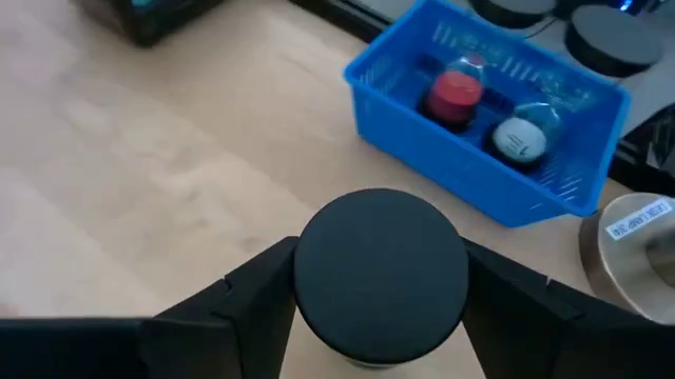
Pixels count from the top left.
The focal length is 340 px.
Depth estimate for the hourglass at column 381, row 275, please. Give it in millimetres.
86 mm
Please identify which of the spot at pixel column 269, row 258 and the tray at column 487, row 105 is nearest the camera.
The spot at pixel column 269, row 258
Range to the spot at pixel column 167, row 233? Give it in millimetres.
203 mm
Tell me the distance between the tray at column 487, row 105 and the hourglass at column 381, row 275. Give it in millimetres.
234 mm
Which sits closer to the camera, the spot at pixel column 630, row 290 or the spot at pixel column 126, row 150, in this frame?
The spot at pixel column 630, row 290
